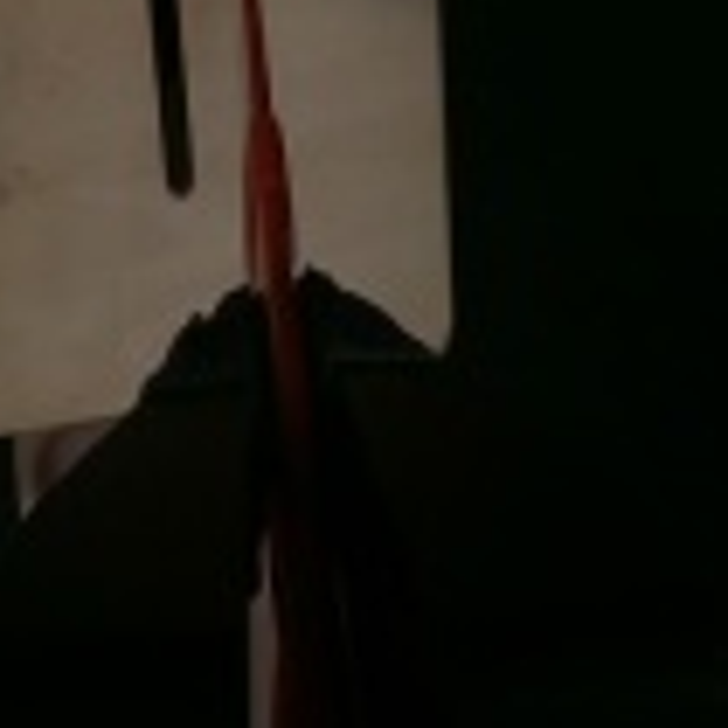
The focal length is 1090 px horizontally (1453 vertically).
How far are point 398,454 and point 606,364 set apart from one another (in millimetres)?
374

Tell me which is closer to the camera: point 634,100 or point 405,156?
point 405,156

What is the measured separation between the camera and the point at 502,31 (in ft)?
1.350

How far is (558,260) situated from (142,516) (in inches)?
14.50

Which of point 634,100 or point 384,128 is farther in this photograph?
point 634,100

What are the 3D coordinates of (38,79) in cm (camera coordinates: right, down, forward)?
(-8.5, -5.5, 27.2)

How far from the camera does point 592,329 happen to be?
1.486 ft

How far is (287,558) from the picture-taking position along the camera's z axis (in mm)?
110

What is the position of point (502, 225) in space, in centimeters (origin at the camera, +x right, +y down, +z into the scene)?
(5.4, -4.1, 43.2)

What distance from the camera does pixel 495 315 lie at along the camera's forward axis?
0.442 m

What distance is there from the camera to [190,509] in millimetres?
89

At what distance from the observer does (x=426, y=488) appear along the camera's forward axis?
3.63 inches

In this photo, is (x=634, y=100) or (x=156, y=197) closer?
(x=156, y=197)

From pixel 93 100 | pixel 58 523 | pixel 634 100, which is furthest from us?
pixel 634 100

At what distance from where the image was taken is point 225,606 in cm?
7.9

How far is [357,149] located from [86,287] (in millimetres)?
79

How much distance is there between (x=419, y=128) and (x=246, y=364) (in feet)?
0.634

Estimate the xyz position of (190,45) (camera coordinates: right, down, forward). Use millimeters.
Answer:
(-45, -63, 278)

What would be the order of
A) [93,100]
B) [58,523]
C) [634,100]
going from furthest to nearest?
[634,100] → [93,100] → [58,523]

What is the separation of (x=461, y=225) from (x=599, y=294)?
6.3 cm

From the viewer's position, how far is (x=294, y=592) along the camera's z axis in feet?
0.354

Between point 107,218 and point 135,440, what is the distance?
0.640 feet

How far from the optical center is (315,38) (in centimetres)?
28.5
